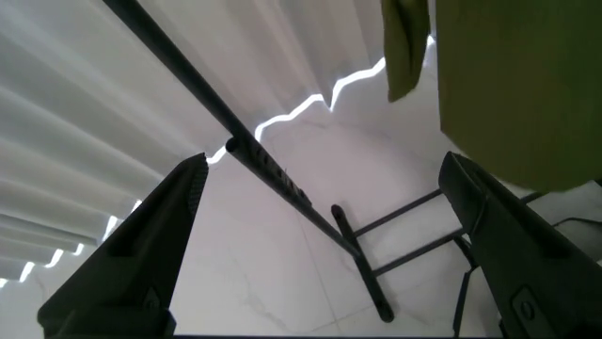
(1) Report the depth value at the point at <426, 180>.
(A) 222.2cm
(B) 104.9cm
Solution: B
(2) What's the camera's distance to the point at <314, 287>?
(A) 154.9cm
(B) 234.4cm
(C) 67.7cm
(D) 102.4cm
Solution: D
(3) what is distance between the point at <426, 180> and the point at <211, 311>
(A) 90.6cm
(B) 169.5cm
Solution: A
